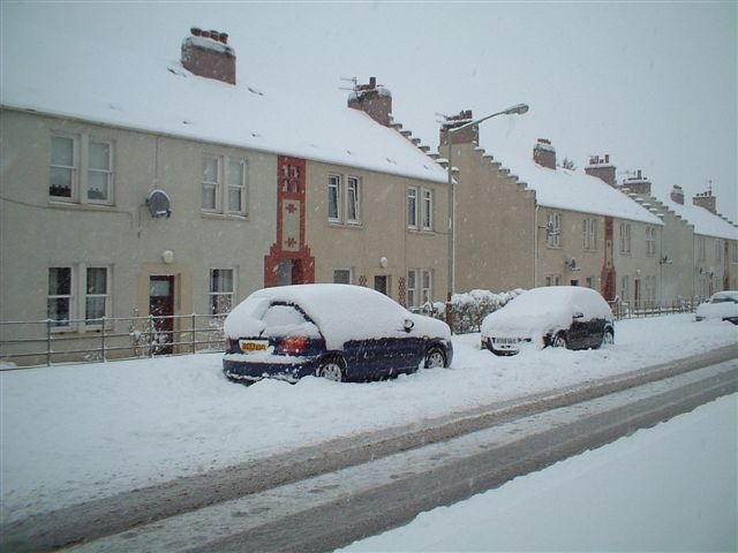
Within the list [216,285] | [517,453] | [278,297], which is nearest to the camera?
[517,453]

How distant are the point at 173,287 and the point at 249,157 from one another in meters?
4.65

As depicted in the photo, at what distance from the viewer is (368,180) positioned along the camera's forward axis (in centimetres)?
2489

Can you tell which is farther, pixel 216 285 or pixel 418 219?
pixel 418 219

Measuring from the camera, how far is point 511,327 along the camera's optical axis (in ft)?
56.4

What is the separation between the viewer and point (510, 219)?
115ft

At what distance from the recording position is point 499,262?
35250 millimetres

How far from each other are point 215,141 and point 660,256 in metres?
38.5

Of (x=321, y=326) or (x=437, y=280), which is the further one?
(x=437, y=280)

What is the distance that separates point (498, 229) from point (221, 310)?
18855 millimetres

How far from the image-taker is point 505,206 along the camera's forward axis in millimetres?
35031

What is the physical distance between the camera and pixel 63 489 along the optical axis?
6688 mm

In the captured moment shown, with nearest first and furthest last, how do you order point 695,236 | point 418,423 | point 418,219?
point 418,423
point 418,219
point 695,236

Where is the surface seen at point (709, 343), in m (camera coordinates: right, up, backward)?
(10.83, -2.14, -21.91)

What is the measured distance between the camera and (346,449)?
8320mm

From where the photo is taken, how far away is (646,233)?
154 feet

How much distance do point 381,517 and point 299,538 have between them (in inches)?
31.8

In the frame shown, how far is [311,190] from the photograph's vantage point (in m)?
22.8

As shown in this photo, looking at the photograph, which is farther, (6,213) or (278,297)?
(6,213)

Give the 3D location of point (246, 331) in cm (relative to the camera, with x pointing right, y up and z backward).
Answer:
(-206, -92, -1153)

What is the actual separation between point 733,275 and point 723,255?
3.25 metres

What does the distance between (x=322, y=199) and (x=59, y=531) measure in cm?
1813

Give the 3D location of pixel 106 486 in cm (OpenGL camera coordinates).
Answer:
(-260, -208, -682)
